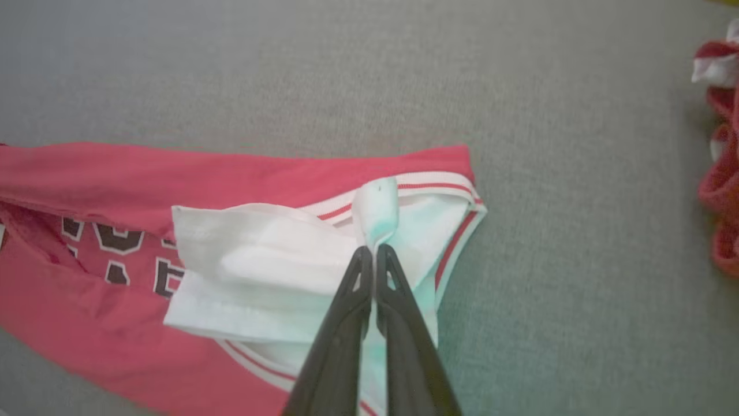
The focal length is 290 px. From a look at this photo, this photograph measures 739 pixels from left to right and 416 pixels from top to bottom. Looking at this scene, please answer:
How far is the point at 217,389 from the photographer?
150 millimetres

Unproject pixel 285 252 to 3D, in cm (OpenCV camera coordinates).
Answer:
(-3.9, 1.0, 12.9)

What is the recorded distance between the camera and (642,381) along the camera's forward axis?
0.458 ft

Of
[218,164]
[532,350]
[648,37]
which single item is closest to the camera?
[532,350]

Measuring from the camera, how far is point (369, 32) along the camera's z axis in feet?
0.720

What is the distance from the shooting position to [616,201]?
162 mm

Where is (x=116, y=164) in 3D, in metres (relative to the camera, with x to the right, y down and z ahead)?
(-0.165, -0.043, 0.179)

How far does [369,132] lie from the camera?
190 millimetres

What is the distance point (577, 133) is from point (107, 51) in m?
0.405

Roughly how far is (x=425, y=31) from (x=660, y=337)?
0.812ft

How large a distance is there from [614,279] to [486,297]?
70 mm

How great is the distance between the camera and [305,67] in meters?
0.213

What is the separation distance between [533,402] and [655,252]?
10.8 centimetres

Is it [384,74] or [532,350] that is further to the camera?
[384,74]

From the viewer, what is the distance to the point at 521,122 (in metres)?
0.182

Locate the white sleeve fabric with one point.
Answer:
(376,216)

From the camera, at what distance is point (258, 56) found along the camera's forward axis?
0.732 ft

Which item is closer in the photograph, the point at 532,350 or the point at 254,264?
the point at 254,264
